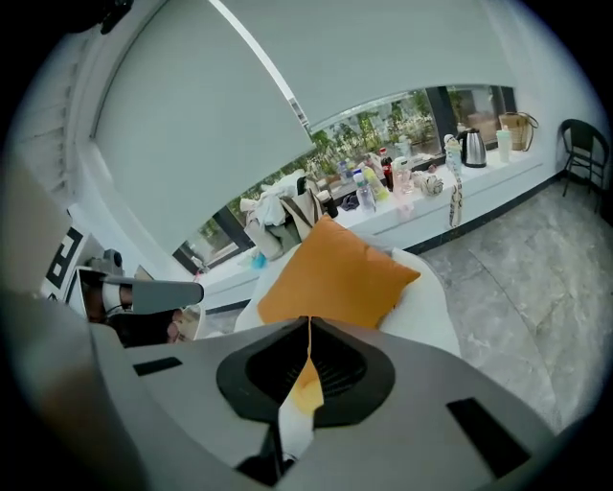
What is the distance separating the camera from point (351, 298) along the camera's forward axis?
1.266 ft

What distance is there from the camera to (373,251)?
40.6 centimetres

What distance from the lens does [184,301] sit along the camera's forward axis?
0.416 feet

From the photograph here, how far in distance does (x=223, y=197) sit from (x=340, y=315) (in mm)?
950

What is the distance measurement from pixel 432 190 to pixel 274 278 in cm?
85.2

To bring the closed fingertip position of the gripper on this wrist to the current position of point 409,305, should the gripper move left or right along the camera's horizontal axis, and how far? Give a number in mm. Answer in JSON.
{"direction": "right", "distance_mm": 287}

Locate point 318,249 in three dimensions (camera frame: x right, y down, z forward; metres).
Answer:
(0.032, 0.010, 0.501)

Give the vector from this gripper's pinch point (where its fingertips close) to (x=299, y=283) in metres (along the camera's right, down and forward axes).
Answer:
(-0.029, 0.077, 0.398)

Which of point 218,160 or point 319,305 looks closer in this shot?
point 319,305

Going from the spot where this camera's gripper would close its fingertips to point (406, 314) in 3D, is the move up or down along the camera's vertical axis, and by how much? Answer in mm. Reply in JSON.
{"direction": "down", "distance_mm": 135}

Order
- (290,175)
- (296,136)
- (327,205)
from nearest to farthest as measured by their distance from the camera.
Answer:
(296,136), (327,205), (290,175)

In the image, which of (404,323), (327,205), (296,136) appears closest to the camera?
(404,323)

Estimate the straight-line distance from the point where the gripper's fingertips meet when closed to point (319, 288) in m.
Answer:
0.358

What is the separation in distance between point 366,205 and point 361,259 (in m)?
0.364

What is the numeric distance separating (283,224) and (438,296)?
674mm

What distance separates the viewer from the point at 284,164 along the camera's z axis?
713 mm

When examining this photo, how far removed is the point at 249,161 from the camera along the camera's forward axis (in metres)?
0.707

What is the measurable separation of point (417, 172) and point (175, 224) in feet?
5.884

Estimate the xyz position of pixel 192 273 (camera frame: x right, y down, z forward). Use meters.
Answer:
(-1.407, 0.322, 1.435)

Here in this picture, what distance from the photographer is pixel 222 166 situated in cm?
71.9

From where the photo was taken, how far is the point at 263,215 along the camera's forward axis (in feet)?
2.242

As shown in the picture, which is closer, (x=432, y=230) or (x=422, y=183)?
(x=422, y=183)

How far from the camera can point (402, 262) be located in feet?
1.374

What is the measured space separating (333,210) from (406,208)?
15.49 inches

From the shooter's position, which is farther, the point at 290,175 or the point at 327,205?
the point at 290,175

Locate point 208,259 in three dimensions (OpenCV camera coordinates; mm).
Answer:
(-1173, 144, 1471)

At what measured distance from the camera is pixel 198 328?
0.568 metres
